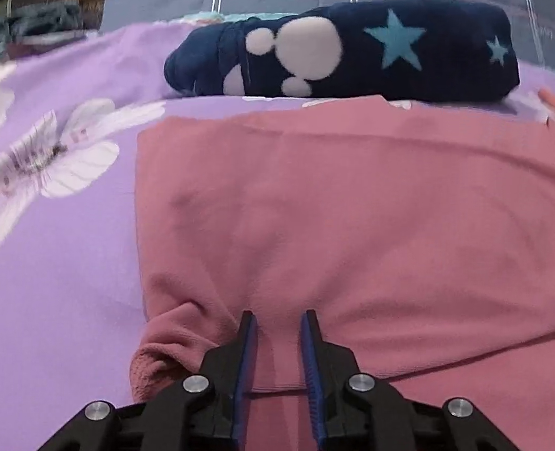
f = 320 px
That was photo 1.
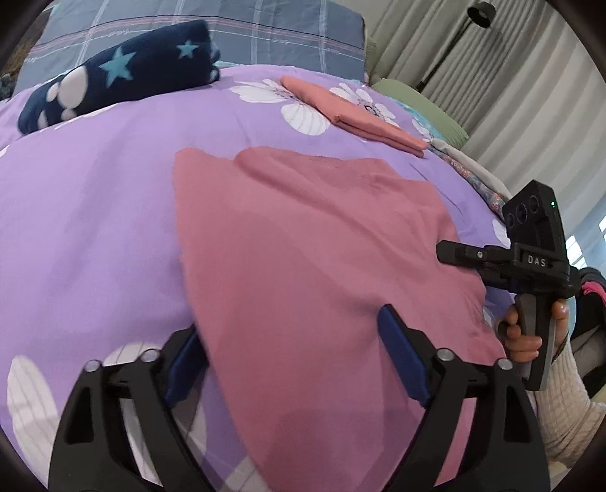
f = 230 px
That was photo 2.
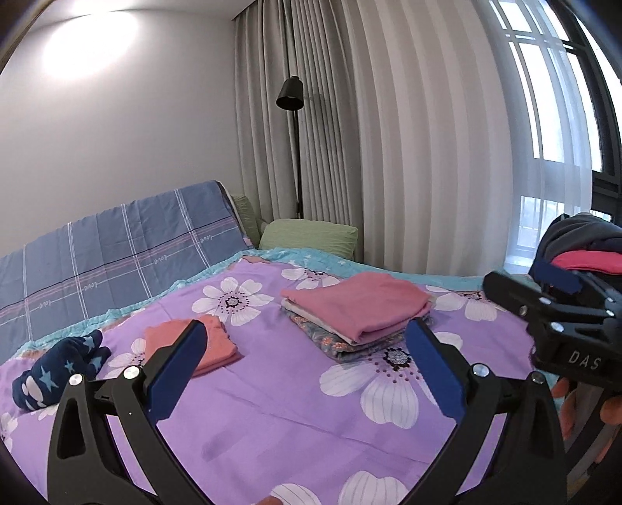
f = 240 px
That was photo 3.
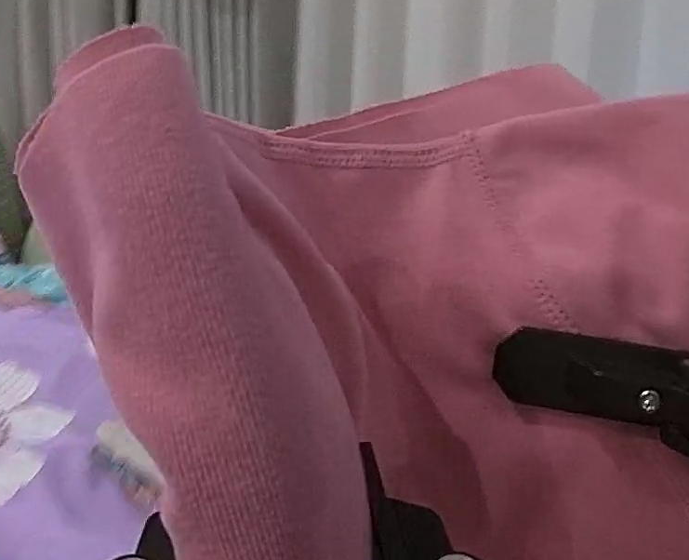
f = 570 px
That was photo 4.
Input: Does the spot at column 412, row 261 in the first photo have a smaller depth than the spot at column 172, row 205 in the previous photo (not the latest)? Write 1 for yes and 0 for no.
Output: 1
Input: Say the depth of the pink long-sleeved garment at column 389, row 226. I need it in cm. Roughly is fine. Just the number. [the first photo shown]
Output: 14
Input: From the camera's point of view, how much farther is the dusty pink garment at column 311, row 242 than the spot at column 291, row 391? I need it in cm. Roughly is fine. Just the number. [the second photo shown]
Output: 5
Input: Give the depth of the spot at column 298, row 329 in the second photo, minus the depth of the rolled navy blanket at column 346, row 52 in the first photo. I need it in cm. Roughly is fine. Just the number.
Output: -16
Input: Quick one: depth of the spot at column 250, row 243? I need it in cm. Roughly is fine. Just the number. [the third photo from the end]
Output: 11
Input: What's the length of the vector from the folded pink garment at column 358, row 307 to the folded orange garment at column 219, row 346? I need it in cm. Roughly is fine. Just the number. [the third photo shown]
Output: 27
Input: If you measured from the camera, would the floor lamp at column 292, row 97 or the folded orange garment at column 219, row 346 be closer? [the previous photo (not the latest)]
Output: folded orange garment
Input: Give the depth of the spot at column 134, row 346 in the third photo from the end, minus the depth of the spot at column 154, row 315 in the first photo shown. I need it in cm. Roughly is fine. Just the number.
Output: -3
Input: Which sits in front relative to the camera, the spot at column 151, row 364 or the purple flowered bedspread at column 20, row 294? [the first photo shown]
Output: spot at column 151, row 364
